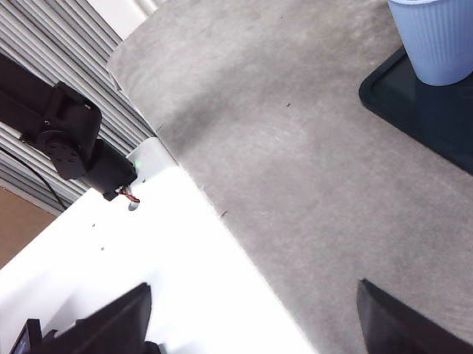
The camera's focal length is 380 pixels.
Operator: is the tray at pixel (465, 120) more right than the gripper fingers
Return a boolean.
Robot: true
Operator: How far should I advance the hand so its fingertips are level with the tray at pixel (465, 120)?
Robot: approx. 24.2 cm
